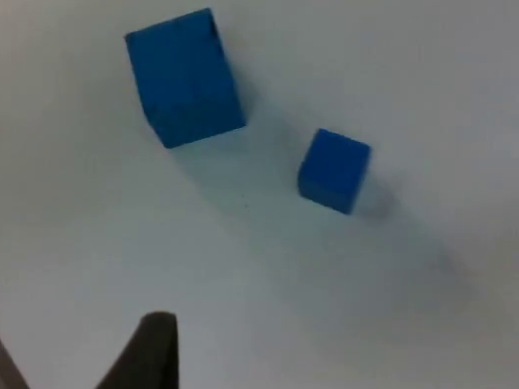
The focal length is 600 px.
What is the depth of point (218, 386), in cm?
30.9
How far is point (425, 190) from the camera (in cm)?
32.4
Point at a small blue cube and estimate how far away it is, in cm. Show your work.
Pixel: (335, 170)
Endpoints: (320, 203), (346, 137)
Size in the image = √((346 − 320)² + (203 − 137)²) = 71 px
Real size ≈ 3.9 cm
Distance from the camera = focal length × real size / size in the image = 600 × 3.9 / 71 = 33.0 cm
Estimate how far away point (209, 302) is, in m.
0.324
